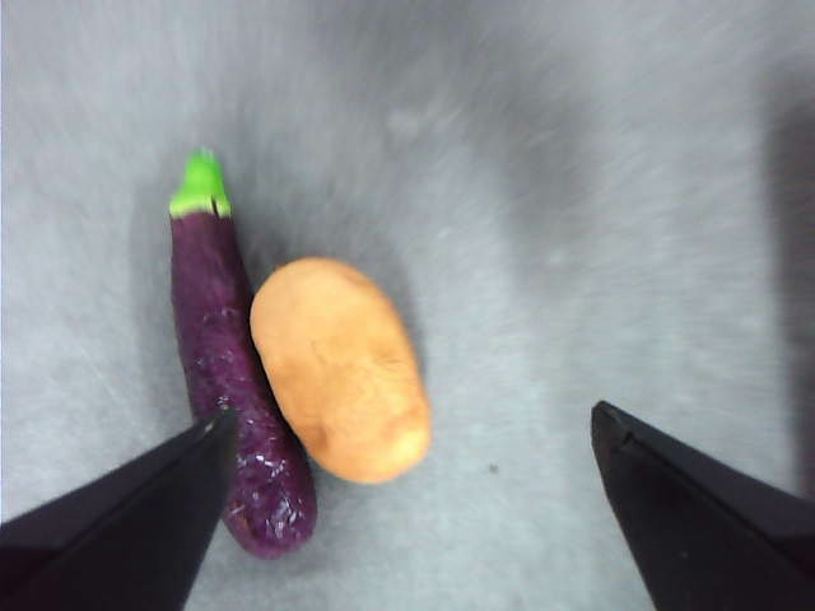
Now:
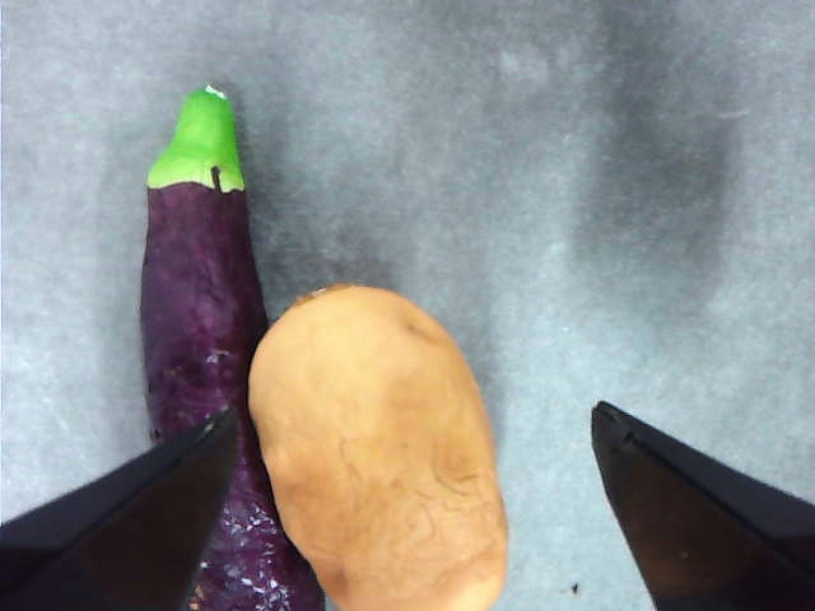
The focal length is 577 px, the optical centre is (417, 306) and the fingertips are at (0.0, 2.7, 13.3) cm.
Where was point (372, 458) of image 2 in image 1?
[332, 351]
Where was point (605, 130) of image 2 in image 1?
[463, 155]
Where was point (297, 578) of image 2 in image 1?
[293, 455]
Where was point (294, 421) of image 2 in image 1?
[282, 334]
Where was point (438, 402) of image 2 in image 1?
[370, 317]
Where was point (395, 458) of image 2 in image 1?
[346, 350]
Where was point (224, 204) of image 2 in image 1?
[220, 222]
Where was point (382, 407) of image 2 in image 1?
[335, 320]
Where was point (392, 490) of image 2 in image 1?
[347, 370]
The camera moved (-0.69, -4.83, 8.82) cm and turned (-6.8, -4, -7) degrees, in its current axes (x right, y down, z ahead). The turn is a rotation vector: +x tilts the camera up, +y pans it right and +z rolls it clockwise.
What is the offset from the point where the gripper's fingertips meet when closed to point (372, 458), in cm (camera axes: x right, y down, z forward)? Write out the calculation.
Same point in image 1: (332, 351)
Lens distortion: small
With the camera's turn undone = (332, 351) rotated by (6.8, 4, 7) degrees = (372, 274)
Disparity in y = 274 - 458 = -184 px
Pixels from centre = 274 - 306 = -32 px
Depth = (focal length · move down - pixels from centre · move ahead) / disparity = (577 · (-4.83) - (-32) · 8.82) / (-184) = (-2786.91 - (-282.24)) / (-184) = -2504.67 / (-184) = 13.6 cm
Right of the camera = (x - centre x) · depth / focal length = (372 - 417) · 13.6 / 577 = -1.1 cm
Down from the camera = (y - centre y) · depth / focal length = (458 - 306) · 13.6 / 577 = 3.6 cm
Offset = (right, down, depth) - fingertips = (-1.1, 3.6, 13.6) - (0.0, 2.7, 13.3) = (-1.1, 0.9, 0.3) cm
If I closed now, would that point be between the fingertips? yes
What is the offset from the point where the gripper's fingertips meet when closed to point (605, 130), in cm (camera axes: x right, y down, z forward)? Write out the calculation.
Same point in image 1: (463, 155)
Lens distortion: small
With the camera's turn undone = (463, 155) rotated by (6.8, 4, 7) degrees = (530, 87)
Disparity in x = 530 - 605 = -75 px
Pixels from centre = 530 - 417 = 113 px
Depth = (focal length · move right - pixels from centre · move ahead) / disparity = (577 · (-0.69) - 113 · 8.82) / (-75) = (-398.13 - 996.66) / (-75) = -1394.79 / (-75) = 18.6 cm
Right of the camera = (x - centre x) · depth / focal length = (605 - 417) · 18.6 / 577 = 6.1 cm
Down from the camera = (y - centre y) · depth / focal length = (130 - 306) · 18.6 / 577 = -5.7 cm
Offset = (right, down, depth) - fingertips = (6.1, -5.7, 18.6) - (0.0, 2.7, 13.3) = (6.1, -8.4, 5.3) cm
If I closed now, would that point be between the fingertips? no
